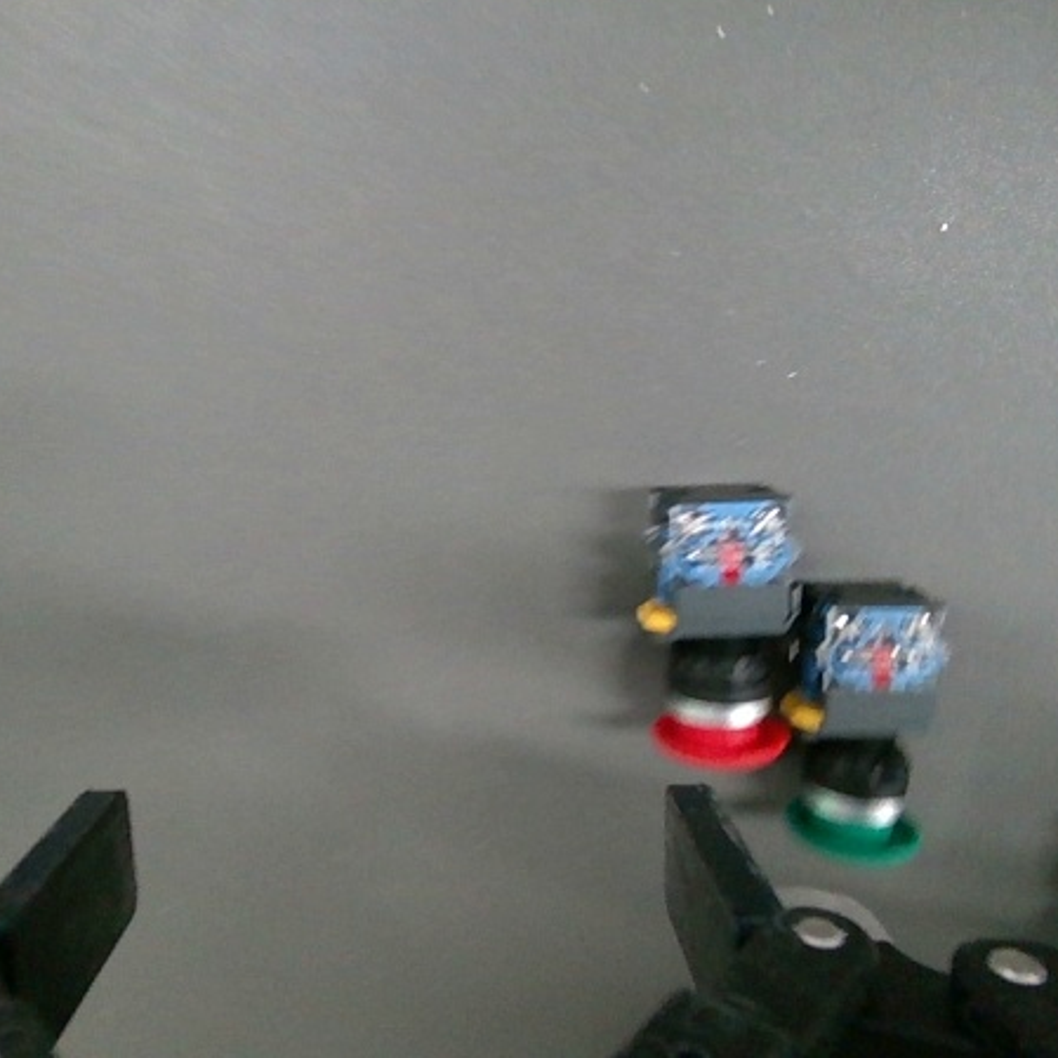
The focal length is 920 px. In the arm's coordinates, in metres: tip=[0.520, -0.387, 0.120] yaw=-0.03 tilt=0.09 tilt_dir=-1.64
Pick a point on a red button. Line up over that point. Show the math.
Red button: pixel (726, 611)
Spot straight below the gripper: (427, 634)
Error right in the picture ≈ 0.084 m
Error up in the picture ≈ 0.016 m
Picture right, in the arm's axes = (cos(yaw), sin(yaw)) = (cos(-0.03), sin(-0.03)) = (1.000, -0.030)
Picture up, in the arm's axes = (-sin(yaw), cos(yaw)) = (0.030, 1.000)
Move = error right × picture right + error up × picture up = 0.084 × (1.000, -0.030) + 0.016 × (0.030, 1.000) = (0.084, 0.013) m
Target = tip + move = (0.520, -0.387) + (0.084, 0.013) = (0.604, -0.374) m
Distance to move = √(0.084² + 0.013²) = 0.085 m
Lined up to begin with (within 0.02 m)? 0.085 ≥ 0.02, so no
